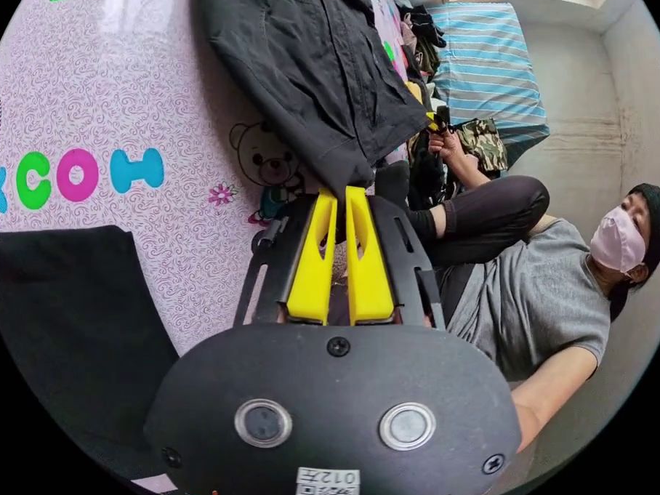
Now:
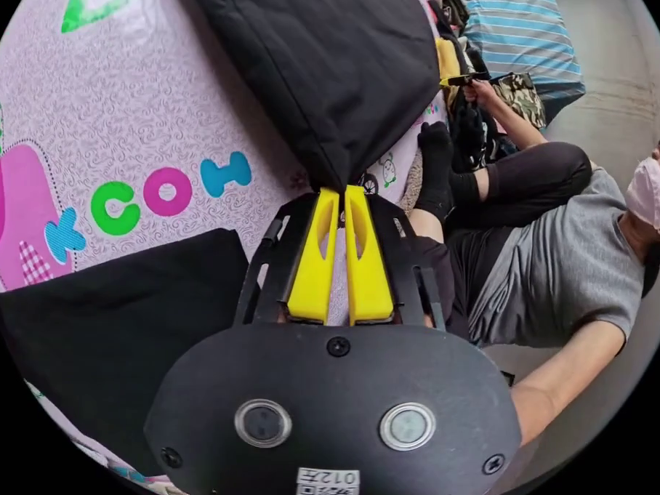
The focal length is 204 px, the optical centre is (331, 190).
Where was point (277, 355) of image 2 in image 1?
on the gripper
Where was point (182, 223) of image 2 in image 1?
[83, 213]
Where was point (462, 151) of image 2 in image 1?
[420, 191]
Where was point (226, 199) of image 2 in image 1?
[131, 198]
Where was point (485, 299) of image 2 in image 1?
hidden
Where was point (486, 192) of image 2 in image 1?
[443, 228]
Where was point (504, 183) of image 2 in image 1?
[461, 217]
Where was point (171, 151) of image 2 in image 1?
[89, 133]
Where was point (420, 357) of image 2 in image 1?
on the gripper
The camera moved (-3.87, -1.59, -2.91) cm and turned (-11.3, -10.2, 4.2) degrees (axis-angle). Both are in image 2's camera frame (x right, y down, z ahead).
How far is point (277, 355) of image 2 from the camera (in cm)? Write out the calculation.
In image 1: it moves with the camera, so can't triangulate
Estimated depth ≈ 4.3 cm
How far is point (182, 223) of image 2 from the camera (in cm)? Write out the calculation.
In image 1: (83, 213)
Lens distortion: too large to triangulate
Estimated depth ≈ 13.6 cm
